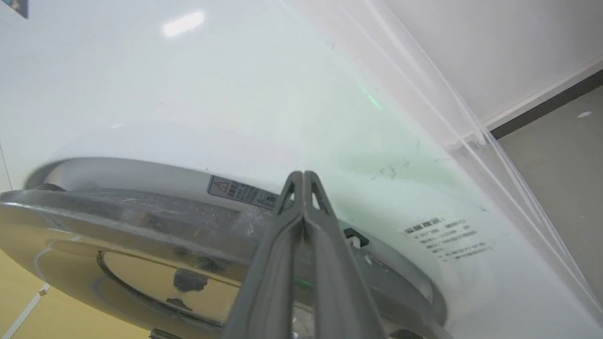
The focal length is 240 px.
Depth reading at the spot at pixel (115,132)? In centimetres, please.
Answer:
It's about 12.2 centimetres away.
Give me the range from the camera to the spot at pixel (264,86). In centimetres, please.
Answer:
It's about 9.0 centimetres away.
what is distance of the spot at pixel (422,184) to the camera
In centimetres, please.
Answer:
Its depth is about 11.2 centimetres.
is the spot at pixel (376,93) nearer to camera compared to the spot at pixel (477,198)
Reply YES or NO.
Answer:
YES
